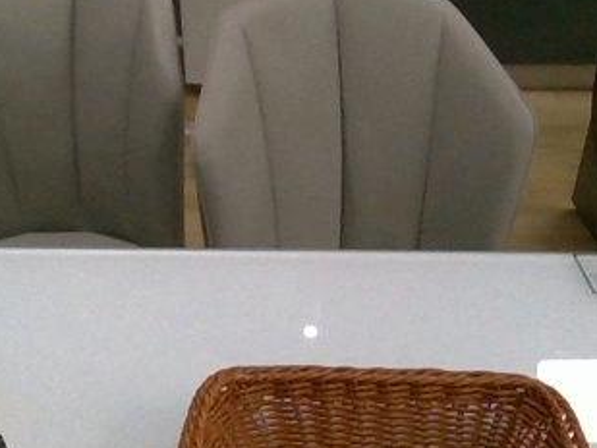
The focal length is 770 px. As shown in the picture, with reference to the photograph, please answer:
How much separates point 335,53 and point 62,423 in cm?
65.9

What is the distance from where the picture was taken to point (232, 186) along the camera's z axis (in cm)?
101.5

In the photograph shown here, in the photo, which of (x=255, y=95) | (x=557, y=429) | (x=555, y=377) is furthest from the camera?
(x=255, y=95)

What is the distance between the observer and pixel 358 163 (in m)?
1.091

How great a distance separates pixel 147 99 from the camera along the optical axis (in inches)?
45.67

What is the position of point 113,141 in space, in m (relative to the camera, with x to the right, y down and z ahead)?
(-0.294, -0.129, 1.223)

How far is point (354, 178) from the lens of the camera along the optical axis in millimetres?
1098

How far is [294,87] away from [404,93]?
0.150 meters

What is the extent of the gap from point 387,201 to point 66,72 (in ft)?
1.756

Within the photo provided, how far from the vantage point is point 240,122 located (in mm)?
1023

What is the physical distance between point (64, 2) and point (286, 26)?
36.7cm

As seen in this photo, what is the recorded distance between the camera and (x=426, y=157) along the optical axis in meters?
1.094

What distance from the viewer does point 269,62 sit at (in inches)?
41.14

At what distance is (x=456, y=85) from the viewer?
1.059 metres

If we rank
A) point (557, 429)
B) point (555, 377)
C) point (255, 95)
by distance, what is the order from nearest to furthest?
1. point (557, 429)
2. point (555, 377)
3. point (255, 95)

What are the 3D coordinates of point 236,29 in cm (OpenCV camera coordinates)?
(-8.2, -25.4, 103.6)

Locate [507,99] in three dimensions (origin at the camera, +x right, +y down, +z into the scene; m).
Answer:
(0.277, -0.164, 1.056)

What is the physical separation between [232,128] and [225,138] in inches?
0.74

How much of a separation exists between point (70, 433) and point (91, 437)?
0.017m

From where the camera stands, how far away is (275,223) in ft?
3.625

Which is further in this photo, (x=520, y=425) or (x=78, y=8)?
(x=78, y=8)

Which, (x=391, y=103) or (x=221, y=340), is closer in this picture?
(x=221, y=340)

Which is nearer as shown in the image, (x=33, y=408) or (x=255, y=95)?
(x=33, y=408)
